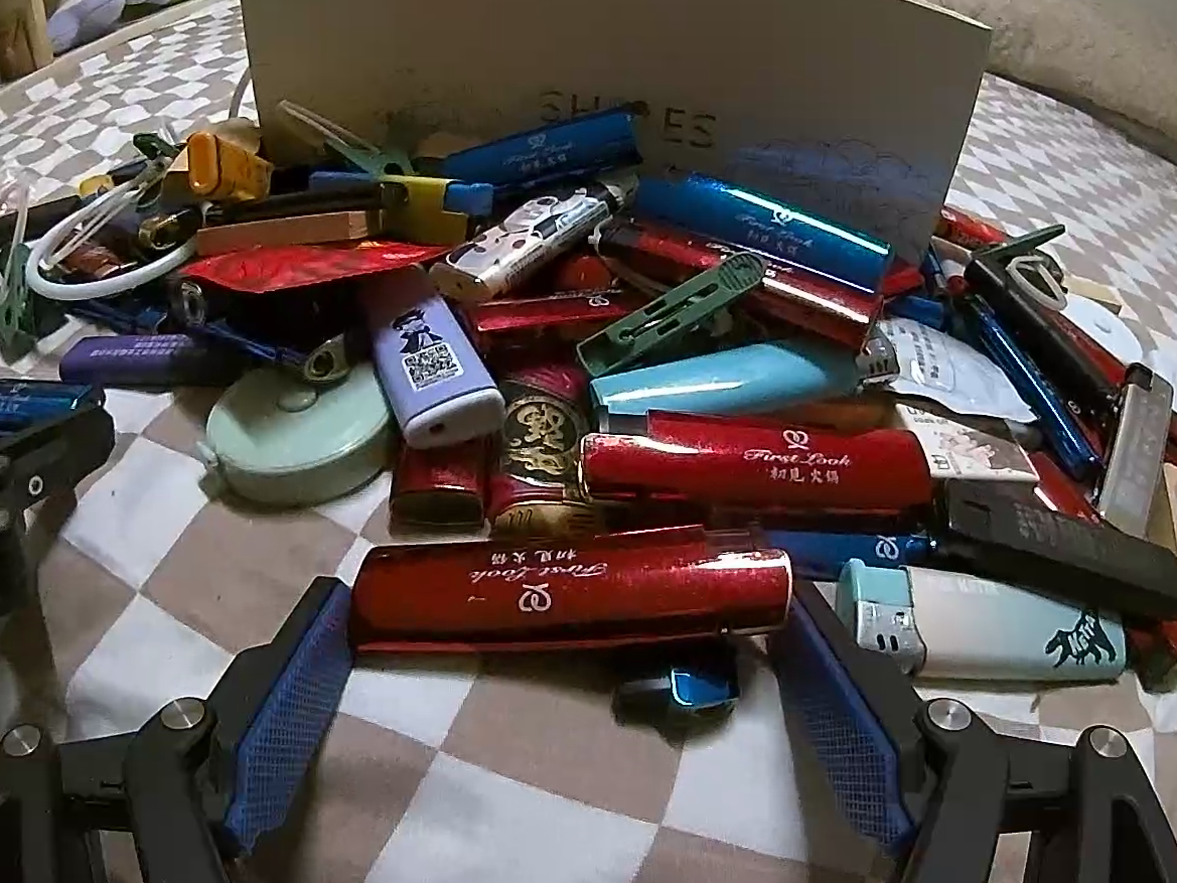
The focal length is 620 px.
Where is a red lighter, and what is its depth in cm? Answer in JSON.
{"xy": [641, 586], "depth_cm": 10.4}
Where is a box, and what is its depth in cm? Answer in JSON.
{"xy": [826, 96], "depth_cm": 17.6}
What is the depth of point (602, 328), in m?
0.16
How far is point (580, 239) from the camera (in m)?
0.19
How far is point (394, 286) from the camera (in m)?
0.17
